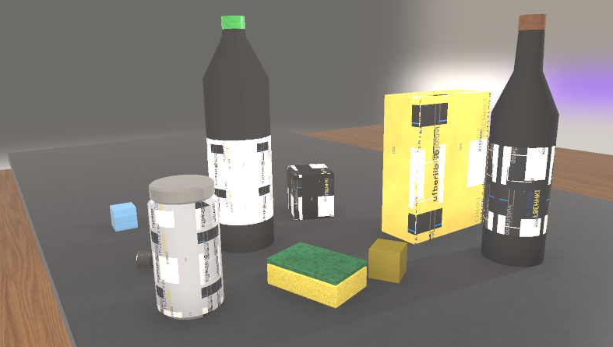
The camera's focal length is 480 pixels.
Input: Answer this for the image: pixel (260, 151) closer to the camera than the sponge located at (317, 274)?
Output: no
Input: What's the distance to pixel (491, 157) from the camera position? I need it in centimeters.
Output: 59.7 cm
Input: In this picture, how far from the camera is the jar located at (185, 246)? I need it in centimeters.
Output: 46.0 cm
